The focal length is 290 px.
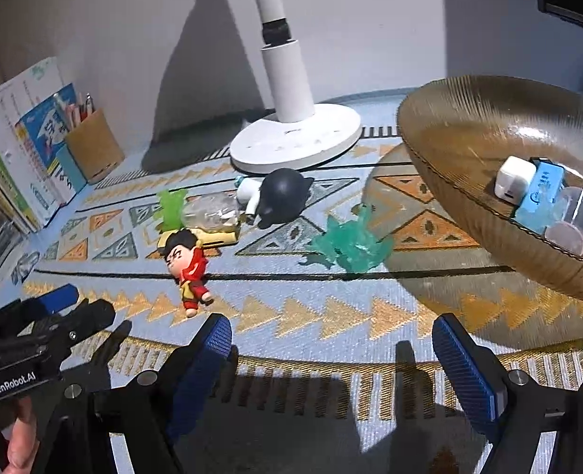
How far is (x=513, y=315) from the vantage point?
4.86 inches

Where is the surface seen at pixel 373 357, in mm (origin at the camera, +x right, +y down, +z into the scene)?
(41, 62, 136)

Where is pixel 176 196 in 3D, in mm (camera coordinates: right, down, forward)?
(-108, -37, 257)

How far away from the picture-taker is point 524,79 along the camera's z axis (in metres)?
0.193

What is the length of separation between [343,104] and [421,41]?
14.3 centimetres

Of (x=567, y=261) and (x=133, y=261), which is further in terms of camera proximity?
(x=133, y=261)

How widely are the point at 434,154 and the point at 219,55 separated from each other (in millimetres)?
340

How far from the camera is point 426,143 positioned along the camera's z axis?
197 mm

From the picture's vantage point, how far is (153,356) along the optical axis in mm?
170

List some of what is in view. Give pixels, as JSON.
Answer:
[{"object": "amber glass bowl", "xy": [459, 125]}]

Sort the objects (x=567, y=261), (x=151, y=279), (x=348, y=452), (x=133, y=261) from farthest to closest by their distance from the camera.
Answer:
1. (x=133, y=261)
2. (x=151, y=279)
3. (x=348, y=452)
4. (x=567, y=261)

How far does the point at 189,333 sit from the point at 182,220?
0.351 feet

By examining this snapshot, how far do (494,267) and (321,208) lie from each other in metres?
0.138

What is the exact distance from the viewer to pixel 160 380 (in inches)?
2.92

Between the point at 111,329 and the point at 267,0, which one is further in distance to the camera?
the point at 267,0

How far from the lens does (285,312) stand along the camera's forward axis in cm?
17.1

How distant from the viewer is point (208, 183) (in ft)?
1.038

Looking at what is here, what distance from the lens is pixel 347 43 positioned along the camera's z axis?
1.040ft
